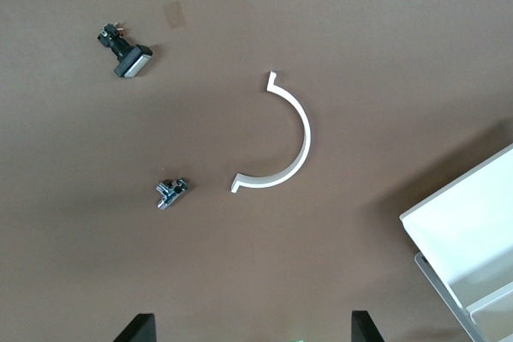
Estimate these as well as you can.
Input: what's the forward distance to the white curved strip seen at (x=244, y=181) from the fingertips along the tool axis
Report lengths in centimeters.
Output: 37 centimeters.
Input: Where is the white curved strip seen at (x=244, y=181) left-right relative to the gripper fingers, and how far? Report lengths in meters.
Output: 0.04 meters to the left.
